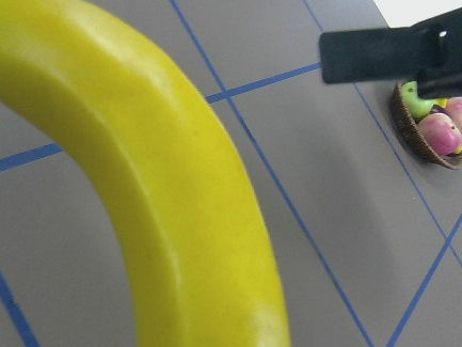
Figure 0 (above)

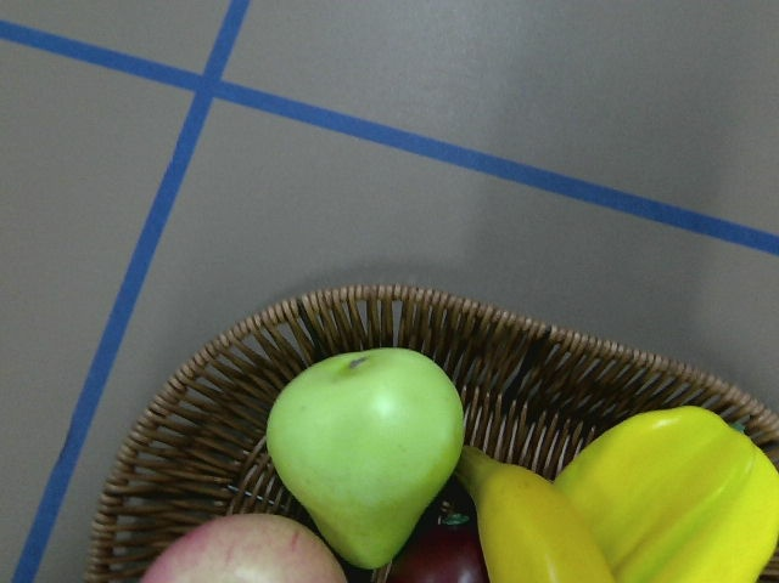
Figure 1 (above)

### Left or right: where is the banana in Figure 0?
left

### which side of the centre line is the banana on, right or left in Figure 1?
right

